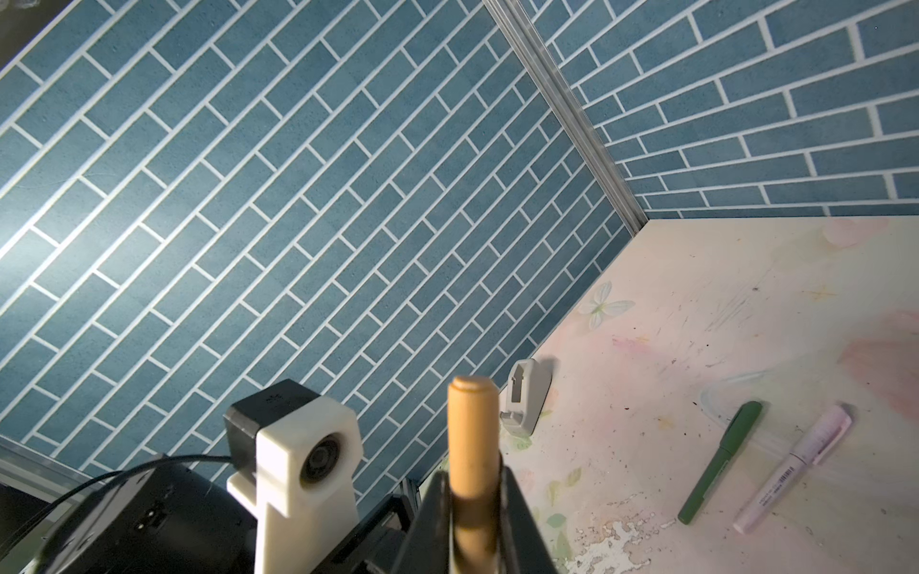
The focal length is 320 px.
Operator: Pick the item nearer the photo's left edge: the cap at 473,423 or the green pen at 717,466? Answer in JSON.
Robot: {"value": "the cap"}
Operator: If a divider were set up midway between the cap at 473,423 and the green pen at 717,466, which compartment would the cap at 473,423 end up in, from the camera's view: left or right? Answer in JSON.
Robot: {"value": "left"}
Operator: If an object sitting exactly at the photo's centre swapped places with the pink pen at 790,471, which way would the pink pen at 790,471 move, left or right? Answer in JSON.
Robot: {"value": "left"}
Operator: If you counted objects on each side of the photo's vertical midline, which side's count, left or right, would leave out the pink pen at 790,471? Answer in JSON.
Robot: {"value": "left"}
